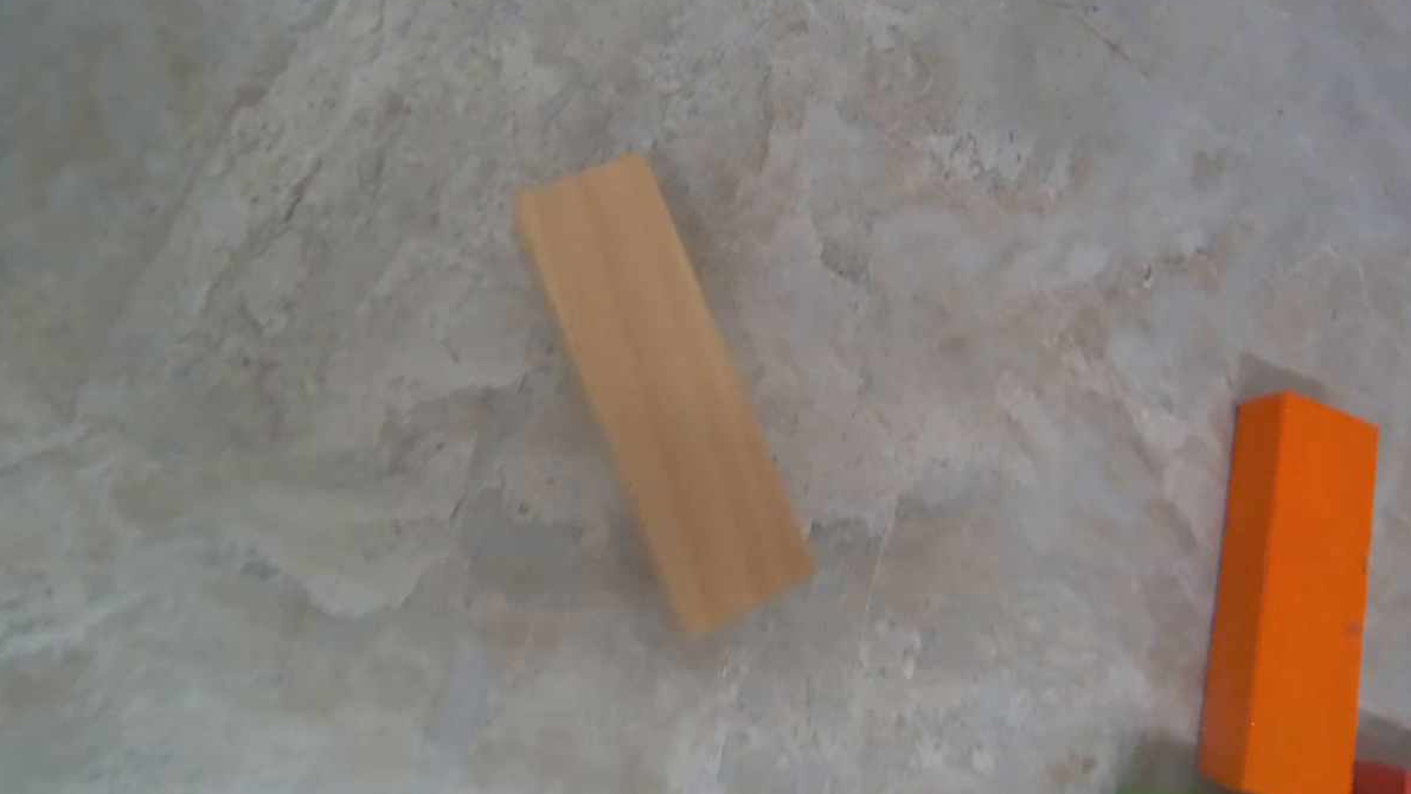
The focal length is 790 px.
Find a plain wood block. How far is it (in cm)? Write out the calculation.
Pixel: (728, 545)
Edges: (575, 175), (752, 607)
Apparent span = √((752 - 575)² + (607 - 175)²) = 467 px
Actual span ≈ 8.5 cm
Depth = focal length × actual span / apparent span = 790 × 8.5 / 467 = 14.4 cm
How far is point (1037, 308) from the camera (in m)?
0.185
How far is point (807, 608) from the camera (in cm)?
16.3
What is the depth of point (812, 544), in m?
0.165
